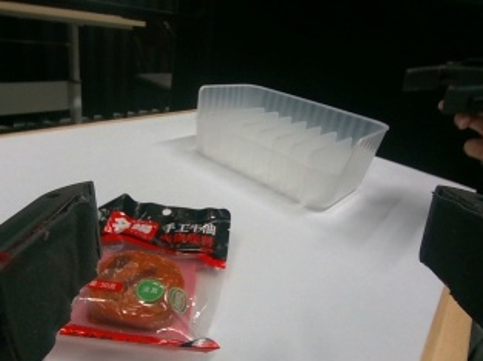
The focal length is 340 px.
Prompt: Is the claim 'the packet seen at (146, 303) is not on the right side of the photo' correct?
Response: Yes

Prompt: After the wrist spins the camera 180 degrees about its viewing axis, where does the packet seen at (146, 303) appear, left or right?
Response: Right

